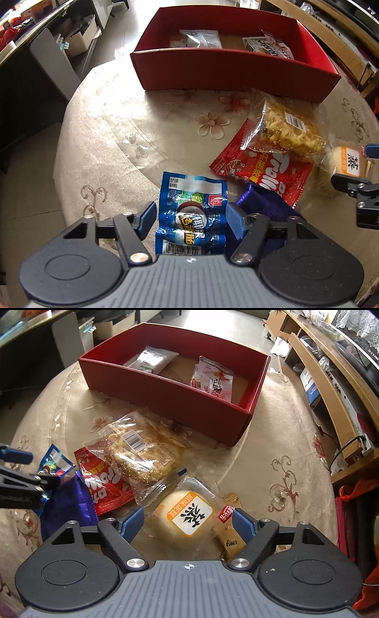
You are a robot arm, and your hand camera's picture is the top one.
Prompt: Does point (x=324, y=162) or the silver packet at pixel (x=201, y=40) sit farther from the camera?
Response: The silver packet at pixel (x=201, y=40)

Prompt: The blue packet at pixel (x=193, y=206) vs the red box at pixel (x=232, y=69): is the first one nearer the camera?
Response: Yep

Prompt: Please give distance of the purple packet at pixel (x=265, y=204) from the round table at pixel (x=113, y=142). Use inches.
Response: 7.3 inches

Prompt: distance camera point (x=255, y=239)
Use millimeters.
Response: 73 millimeters

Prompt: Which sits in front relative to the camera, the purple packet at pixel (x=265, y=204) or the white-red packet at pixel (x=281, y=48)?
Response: The purple packet

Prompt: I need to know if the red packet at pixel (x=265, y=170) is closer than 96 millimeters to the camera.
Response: Nope

